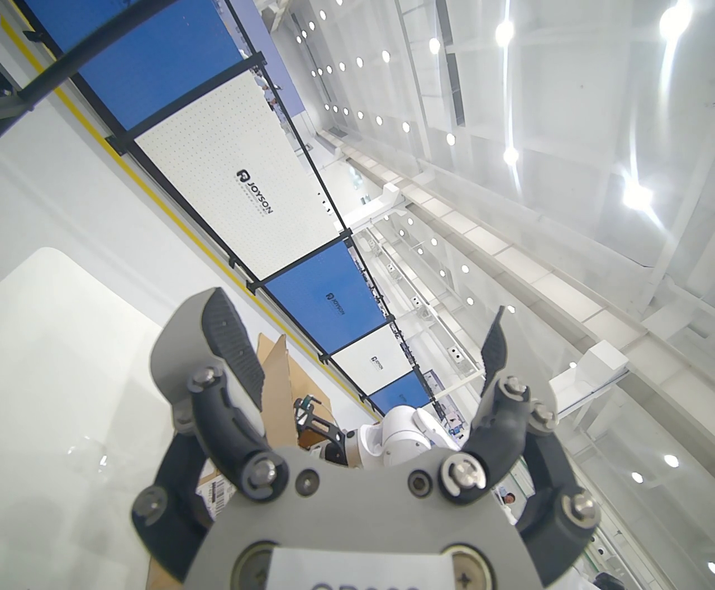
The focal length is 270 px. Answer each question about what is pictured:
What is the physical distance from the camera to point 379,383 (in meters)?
4.59

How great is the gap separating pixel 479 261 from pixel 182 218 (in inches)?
320.60

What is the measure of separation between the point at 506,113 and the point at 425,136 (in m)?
2.91

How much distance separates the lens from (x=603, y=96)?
13.660 feet

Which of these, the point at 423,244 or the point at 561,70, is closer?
the point at 561,70

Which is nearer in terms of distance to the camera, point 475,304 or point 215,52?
point 215,52

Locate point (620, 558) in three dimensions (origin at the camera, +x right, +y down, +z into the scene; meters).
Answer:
(7.004, 7.227, 6.075)

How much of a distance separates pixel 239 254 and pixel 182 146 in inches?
37.95

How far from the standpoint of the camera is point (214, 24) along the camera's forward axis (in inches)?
61.41

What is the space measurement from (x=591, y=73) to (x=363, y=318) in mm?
5684

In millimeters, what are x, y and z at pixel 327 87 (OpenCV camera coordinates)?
(-1397, -7918, 9861)

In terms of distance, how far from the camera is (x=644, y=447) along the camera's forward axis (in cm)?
590.5

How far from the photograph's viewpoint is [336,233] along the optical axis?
2691mm

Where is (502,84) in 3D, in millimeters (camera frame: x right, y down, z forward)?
(2979, -4552, 5479)

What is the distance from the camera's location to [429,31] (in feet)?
19.62

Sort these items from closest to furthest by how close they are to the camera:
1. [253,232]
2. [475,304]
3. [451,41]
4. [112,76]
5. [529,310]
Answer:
[112,76]
[253,232]
[451,41]
[529,310]
[475,304]

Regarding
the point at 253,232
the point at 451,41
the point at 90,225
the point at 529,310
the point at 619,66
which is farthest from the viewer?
the point at 529,310

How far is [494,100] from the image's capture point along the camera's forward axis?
5.85m

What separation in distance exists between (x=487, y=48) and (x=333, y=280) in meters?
6.16

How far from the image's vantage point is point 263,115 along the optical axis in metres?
1.94

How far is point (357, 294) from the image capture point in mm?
3263

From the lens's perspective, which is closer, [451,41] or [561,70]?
[561,70]

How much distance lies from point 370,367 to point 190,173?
11.177 ft
